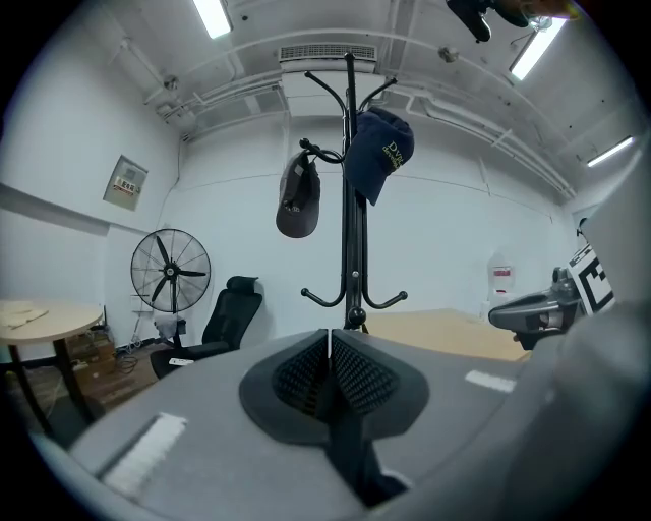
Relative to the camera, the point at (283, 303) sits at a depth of 131 cm.
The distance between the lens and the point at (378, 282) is 132 cm.
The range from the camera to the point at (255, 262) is 136 cm.
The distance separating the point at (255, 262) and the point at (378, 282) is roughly 115 cm.
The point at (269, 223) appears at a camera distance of 140 cm.
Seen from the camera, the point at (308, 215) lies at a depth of 46 cm.
